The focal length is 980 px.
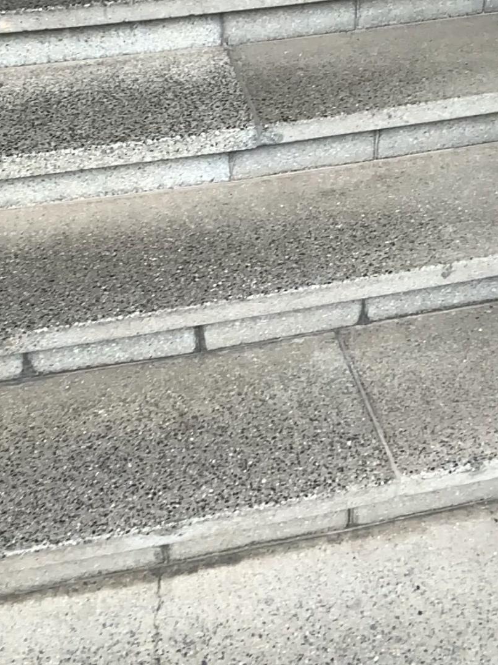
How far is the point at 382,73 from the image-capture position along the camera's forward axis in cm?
198

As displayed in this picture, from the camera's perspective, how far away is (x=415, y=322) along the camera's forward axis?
71.9 inches

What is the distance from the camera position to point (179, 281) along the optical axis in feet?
5.59

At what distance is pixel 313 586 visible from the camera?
1574 mm

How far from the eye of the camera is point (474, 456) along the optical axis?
159cm

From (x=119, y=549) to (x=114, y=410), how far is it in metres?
0.25

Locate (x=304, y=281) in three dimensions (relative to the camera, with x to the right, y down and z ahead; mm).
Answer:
(96, -89, 1706)

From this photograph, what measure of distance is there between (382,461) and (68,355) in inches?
21.6

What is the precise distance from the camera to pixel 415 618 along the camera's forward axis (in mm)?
1528

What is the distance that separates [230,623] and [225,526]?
0.47 ft

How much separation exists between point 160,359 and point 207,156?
42 centimetres

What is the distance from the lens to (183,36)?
2032mm

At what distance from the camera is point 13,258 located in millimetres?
1763

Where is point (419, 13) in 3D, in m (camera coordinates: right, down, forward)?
(0.38, -0.71, 2.12)

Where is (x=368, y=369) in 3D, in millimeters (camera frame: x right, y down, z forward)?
(211, 64, 1743)

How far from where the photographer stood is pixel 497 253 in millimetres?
1757
